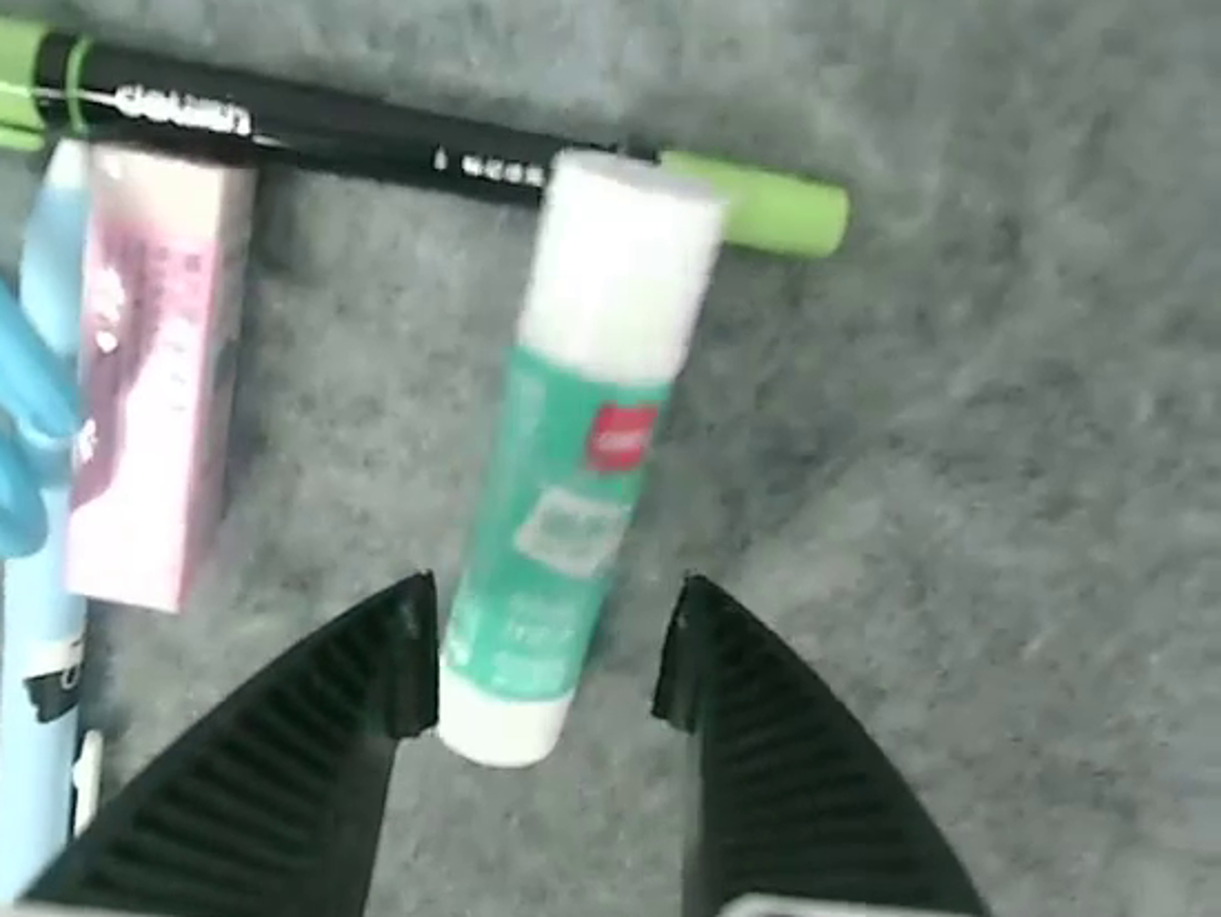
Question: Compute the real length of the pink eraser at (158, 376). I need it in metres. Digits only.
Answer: 0.065

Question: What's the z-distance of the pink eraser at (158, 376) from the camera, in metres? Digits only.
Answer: 0.138

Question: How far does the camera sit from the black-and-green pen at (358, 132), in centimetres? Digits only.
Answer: 13.2

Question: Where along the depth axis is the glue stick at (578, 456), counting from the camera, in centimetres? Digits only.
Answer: 12.5

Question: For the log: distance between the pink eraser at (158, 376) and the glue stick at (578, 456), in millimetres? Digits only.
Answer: 60

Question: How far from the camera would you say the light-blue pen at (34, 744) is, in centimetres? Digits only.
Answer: 16.6

